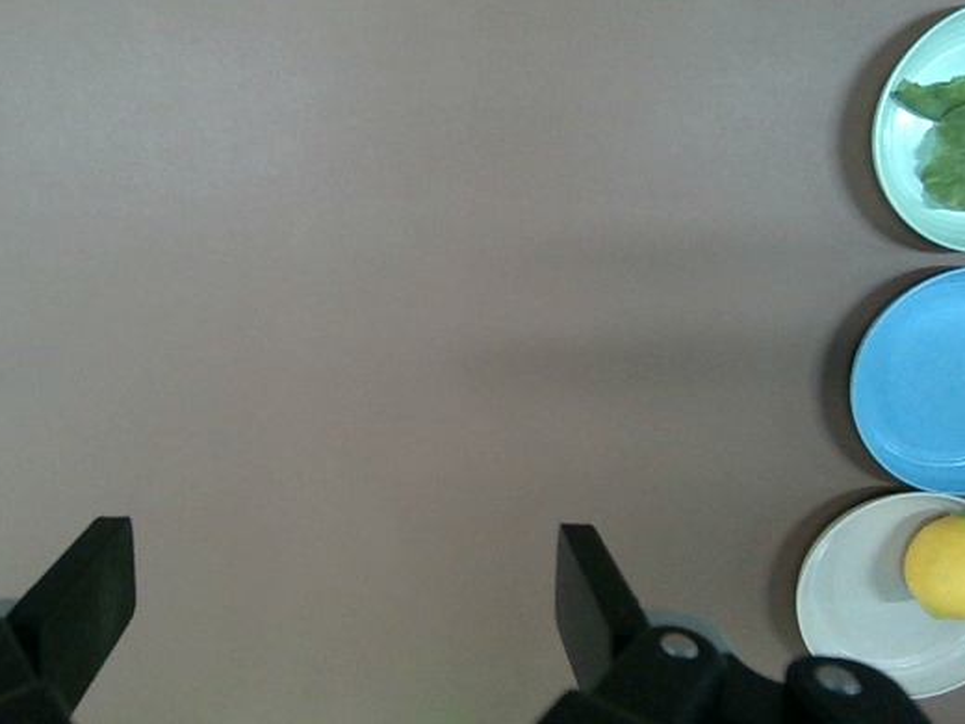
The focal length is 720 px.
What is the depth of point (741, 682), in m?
0.103
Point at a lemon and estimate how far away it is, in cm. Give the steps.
Position in the image: (941, 563)
Edge pixels: (940, 518), (940, 617)
Apparent span = 617 - 518 = 99 px
Real span ≈ 8.1 cm
Distance from the camera = focal length * real span / apparent span = 720 * 8.1 / 99 = 58.9 cm
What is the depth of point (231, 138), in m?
0.598
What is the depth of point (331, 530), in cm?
65.1
